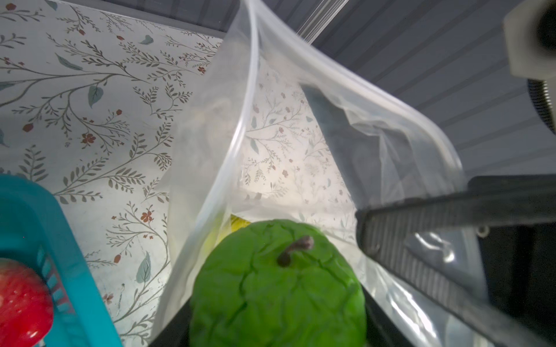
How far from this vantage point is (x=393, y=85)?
1.604 feet

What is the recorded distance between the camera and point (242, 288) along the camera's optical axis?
0.207ft

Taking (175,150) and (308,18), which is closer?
(175,150)

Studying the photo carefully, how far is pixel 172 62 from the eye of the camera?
13.71 inches

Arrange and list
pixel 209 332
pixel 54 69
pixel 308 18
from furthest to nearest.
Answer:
pixel 308 18, pixel 54 69, pixel 209 332

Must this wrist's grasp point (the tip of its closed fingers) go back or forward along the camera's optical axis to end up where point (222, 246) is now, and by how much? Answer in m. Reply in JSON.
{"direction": "back", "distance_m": 0.018}

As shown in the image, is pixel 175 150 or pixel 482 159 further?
pixel 482 159

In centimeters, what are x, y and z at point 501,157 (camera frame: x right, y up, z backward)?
(45.1, 3.1, -39.3)

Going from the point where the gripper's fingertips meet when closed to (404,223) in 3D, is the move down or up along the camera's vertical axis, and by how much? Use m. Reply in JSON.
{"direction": "up", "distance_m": 0.034}

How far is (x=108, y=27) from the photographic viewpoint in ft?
0.98

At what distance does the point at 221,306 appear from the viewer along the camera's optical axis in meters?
0.06

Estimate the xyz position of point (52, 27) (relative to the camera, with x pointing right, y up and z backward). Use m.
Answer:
(-0.296, 0.180, -0.256)

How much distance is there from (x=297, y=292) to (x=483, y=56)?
563mm

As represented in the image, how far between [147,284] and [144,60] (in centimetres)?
31.6

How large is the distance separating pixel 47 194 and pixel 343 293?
0.654ft

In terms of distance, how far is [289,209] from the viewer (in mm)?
407

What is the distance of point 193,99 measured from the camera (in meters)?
0.34

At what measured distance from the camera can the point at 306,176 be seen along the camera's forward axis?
47.7 cm

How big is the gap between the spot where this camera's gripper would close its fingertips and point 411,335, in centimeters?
7.8

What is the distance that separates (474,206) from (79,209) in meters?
0.33

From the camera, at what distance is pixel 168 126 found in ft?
1.01

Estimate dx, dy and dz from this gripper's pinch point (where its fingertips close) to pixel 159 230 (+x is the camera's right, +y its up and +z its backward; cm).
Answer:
(-15.7, -1.9, -16.4)

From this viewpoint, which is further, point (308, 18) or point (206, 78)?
point (308, 18)

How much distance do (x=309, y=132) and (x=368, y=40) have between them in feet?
0.86

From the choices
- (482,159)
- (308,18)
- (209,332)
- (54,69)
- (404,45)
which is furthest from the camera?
(308,18)

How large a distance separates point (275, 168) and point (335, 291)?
0.36 meters

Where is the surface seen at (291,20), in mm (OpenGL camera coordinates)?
(36, 400, -541)
